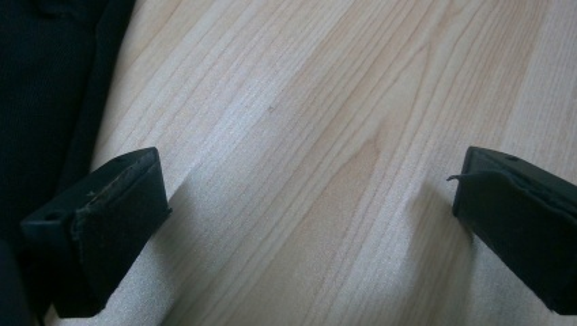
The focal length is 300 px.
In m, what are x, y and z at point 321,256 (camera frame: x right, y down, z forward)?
(0.010, 0.028, 0.090)

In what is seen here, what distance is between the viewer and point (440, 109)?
0.362 feet

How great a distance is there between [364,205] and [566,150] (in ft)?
0.252

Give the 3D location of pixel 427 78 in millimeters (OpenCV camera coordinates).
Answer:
(55, -34, 116)

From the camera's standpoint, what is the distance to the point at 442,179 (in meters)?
0.100

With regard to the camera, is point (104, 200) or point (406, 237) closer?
point (104, 200)

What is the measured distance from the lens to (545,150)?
0.341 ft

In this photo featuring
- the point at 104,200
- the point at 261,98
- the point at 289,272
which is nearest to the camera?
the point at 104,200

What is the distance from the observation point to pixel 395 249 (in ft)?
0.299

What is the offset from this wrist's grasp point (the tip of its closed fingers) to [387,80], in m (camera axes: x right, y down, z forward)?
(0.029, -0.034, 0.004)

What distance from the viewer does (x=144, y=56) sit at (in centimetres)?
12.0

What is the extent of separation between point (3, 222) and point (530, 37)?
0.650 ft

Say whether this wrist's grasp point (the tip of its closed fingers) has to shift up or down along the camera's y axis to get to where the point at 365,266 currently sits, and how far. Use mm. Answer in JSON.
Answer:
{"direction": "down", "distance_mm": 30}

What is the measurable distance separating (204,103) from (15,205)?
6.4 cm

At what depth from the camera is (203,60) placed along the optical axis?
0.119 metres

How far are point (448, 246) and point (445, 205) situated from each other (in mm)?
13

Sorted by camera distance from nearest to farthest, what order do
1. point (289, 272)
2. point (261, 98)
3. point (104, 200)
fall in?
point (104, 200) < point (289, 272) < point (261, 98)

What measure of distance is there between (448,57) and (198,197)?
11.2 centimetres

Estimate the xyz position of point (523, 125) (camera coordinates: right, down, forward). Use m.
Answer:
(0.086, -0.014, 0.108)

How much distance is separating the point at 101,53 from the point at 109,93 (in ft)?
0.050

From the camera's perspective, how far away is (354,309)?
0.085 m

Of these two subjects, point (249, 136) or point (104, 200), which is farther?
point (249, 136)

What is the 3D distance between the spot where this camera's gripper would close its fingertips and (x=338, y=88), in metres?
0.032

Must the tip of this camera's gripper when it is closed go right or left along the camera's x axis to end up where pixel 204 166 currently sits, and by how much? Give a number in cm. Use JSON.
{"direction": "left", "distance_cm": 3.9}

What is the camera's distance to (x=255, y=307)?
0.277 feet

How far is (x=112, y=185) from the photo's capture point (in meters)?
0.061
